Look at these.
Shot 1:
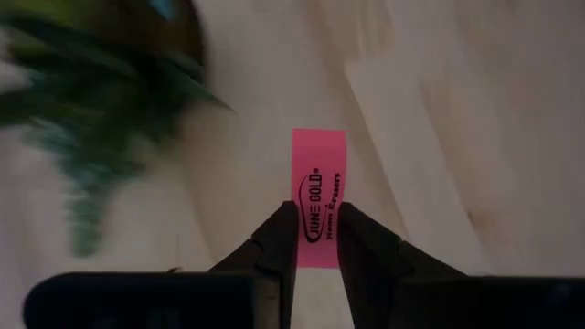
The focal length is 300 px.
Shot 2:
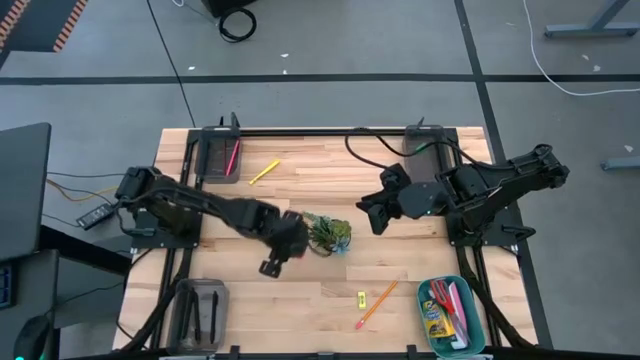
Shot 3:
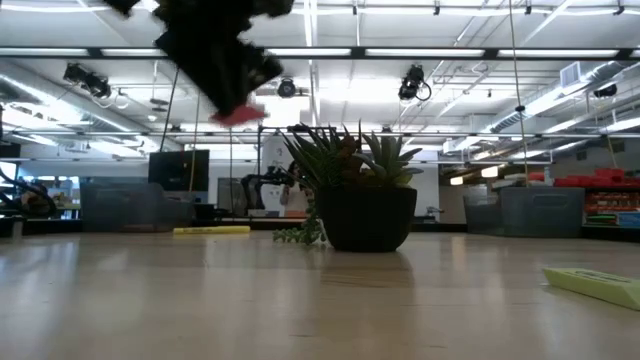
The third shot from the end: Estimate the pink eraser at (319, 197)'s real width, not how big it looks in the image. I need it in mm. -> Approx. 17 millimetres
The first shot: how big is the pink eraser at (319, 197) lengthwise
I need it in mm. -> Approx. 51 millimetres
